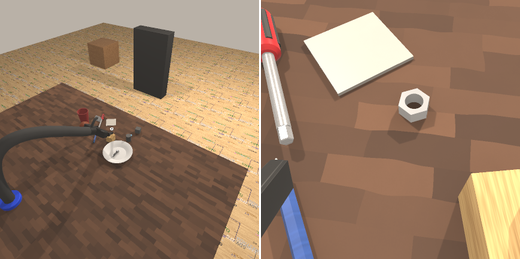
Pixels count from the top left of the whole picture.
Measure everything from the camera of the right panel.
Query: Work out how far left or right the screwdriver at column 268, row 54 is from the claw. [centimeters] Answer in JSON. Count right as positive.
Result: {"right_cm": -10.5}
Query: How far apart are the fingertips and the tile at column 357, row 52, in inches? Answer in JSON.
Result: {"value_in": 5.2}
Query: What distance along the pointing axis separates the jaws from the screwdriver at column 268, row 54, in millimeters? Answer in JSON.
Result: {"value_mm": 105}
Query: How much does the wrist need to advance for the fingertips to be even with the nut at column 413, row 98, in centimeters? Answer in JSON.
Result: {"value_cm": 8.2}
